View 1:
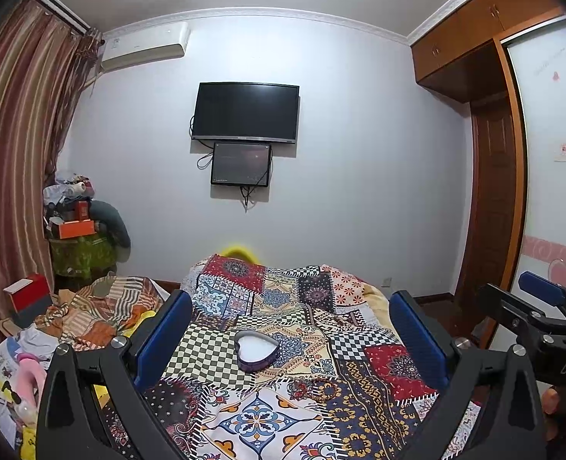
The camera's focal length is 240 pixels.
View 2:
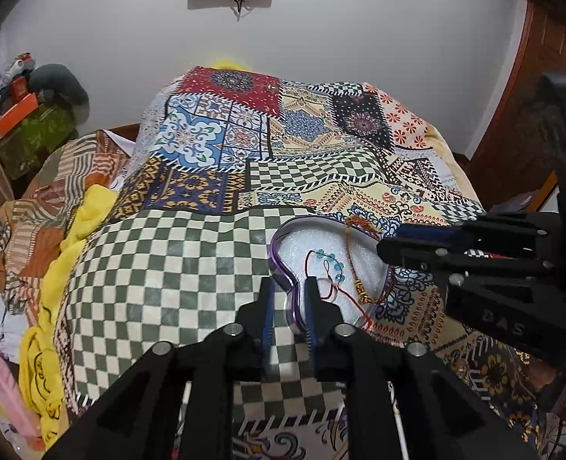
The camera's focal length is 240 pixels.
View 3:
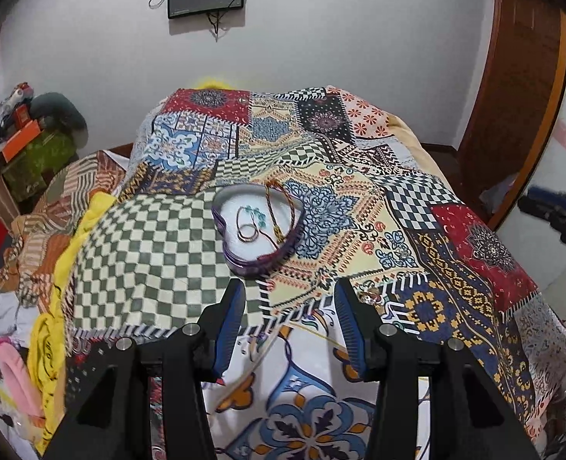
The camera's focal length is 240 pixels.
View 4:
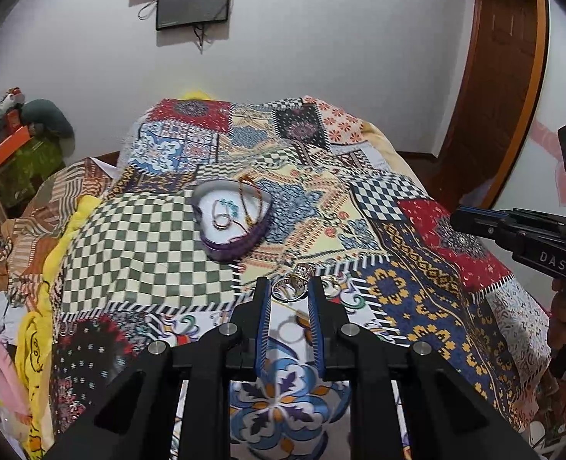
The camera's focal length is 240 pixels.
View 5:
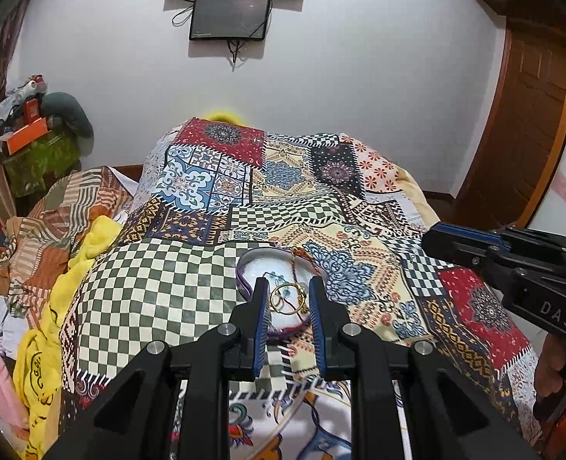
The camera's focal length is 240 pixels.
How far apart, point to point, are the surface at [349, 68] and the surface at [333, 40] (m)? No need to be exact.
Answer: 0.2
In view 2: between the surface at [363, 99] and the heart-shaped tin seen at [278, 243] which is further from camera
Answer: surface at [363, 99]
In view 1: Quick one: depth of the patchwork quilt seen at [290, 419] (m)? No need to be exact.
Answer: 0.3
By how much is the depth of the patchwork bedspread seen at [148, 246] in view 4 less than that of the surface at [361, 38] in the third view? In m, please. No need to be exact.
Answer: 0.8
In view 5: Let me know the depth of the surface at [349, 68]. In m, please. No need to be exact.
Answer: 1.1
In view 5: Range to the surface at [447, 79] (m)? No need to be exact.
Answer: 1.1
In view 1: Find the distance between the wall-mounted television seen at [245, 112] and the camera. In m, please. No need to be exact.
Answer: 1.5
